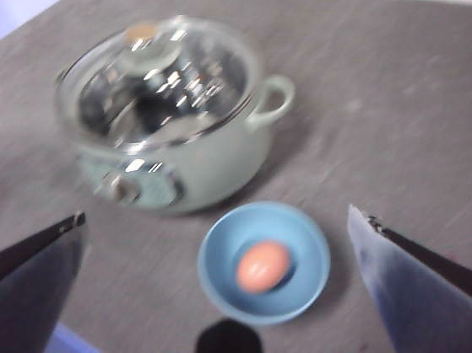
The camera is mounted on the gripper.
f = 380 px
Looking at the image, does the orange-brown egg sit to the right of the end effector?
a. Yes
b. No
a
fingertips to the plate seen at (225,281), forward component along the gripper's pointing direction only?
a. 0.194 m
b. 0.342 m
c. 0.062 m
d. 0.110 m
a
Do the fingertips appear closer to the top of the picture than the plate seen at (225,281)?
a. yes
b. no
a
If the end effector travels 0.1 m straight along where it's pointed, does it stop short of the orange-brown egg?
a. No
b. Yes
b
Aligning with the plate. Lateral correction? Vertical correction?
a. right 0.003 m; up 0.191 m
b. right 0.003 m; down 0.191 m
b
